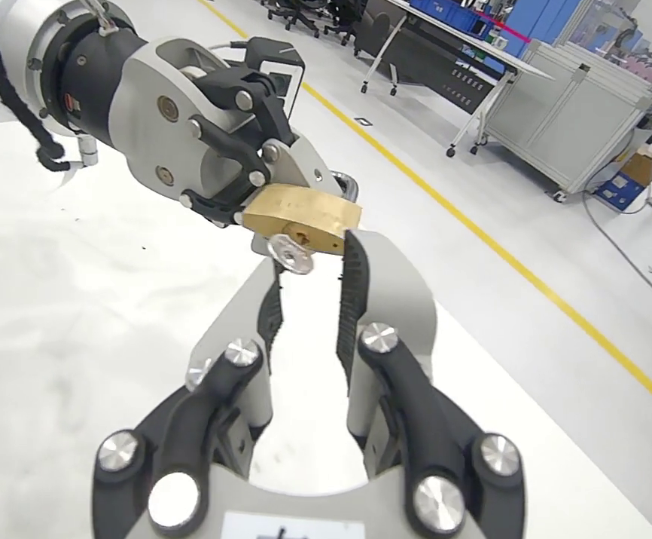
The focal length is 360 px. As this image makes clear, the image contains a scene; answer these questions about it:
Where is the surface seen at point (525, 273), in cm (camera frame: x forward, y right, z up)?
(192.4, 104.6, -1.9)

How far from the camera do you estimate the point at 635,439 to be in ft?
4.516

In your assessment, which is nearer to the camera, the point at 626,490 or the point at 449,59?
the point at 626,490

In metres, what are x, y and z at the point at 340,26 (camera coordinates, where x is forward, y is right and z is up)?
(4.076, 0.206, 2.838)

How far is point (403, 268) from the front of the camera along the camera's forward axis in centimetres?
10.8

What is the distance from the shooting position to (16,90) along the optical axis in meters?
0.156

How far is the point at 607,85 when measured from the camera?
2.321m

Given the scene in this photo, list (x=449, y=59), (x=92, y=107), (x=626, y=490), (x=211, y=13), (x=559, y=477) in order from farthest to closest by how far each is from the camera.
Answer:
1. (x=211, y=13)
2. (x=449, y=59)
3. (x=626, y=490)
4. (x=559, y=477)
5. (x=92, y=107)

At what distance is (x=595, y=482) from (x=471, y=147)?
3000 mm

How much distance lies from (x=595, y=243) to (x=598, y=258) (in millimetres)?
183

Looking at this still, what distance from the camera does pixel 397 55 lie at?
300.1 cm

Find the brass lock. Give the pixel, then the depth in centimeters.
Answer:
[302, 217], 14.8 centimeters

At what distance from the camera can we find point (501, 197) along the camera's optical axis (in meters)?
2.453

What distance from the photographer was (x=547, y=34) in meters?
4.358

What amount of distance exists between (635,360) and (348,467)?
2.007 m

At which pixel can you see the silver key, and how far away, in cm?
[294,252], 15.3 cm

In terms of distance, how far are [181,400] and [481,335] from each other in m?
1.607

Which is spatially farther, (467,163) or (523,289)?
(467,163)

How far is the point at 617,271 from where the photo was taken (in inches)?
87.78
